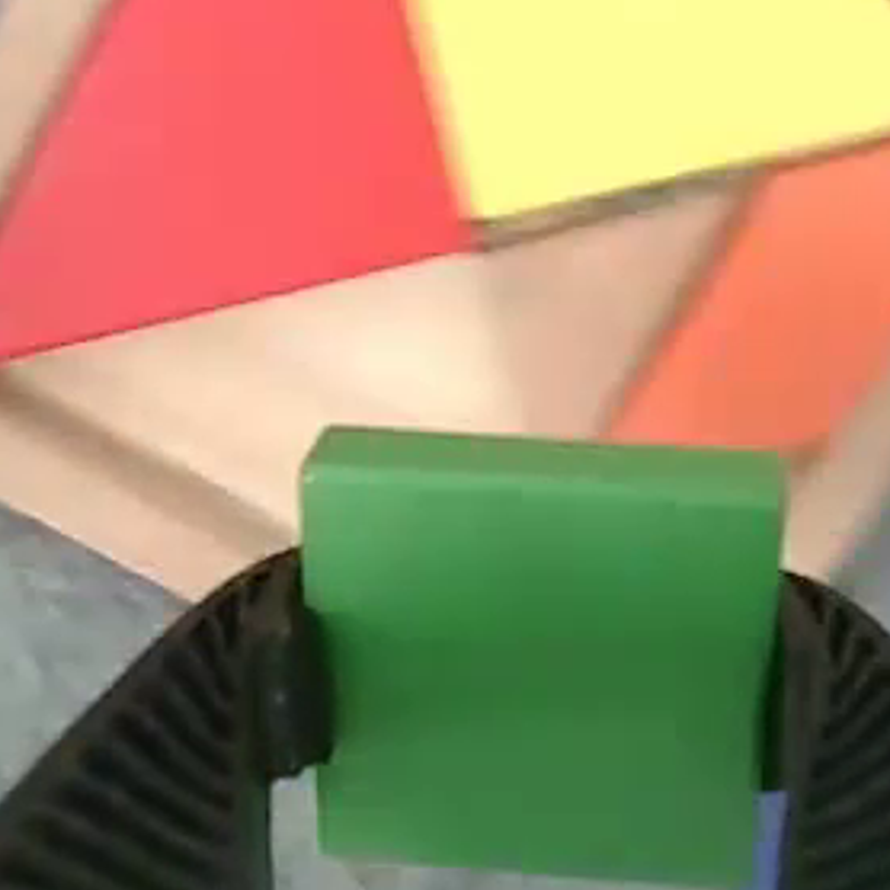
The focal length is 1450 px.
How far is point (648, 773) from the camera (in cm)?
12.4
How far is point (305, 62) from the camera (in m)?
0.176
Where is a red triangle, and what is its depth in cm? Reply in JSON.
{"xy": [235, 148], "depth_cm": 17.8}
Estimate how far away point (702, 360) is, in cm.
19.0
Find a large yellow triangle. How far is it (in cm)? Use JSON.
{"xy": [625, 27], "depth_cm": 17.7}
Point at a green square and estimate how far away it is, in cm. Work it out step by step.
Location: (542, 606)
Edge pixels: (327, 644), (762, 671)
Span in pixels = √((762 − 327)² + (671 − 644)²) = 436 px
Physical span ≈ 3.6 cm
Depth = focal length × physical span ÷ span in pixels = 1450 × 3.6 ÷ 436 = 12.0 cm
